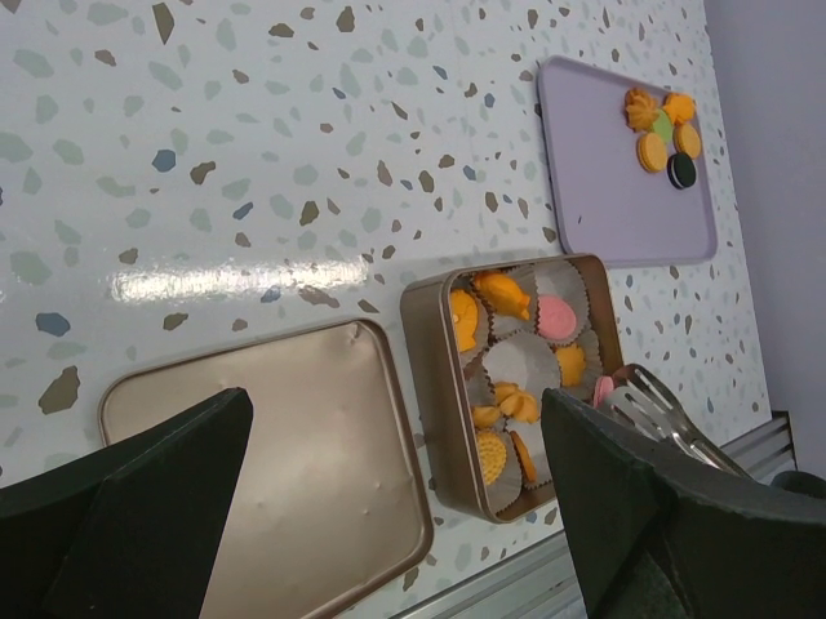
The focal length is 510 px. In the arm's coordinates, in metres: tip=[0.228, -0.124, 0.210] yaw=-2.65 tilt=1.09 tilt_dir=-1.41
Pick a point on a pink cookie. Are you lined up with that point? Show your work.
Pink cookie: at (558, 319)
Going straight down, the gripper lands at: (233, 393)
Gap right in the picture: about 0.273 m
Gap up in the picture: about 0.067 m
Picture right, in the arm's axes = (cos(yaw), sin(yaw)) = (cos(-2.65), sin(-2.65)) = (-0.882, -0.472)
Picture up, in the arm's axes = (-sin(yaw), cos(yaw)) = (0.472, -0.882)
Move = gap right * picture right + gap up * picture up = 0.273 * (-0.882, -0.472) + 0.067 * (0.472, -0.882) = (-0.209, -0.188) m
Goal = tip + move = (0.228, -0.124) + (-0.209, -0.188) = (0.019, -0.312) m
Length of the move = sqrt((-0.209)^2 + (-0.188)^2) = 0.281 m
Lined up (within 0.02 m)? 0.281 >= 0.02, so no
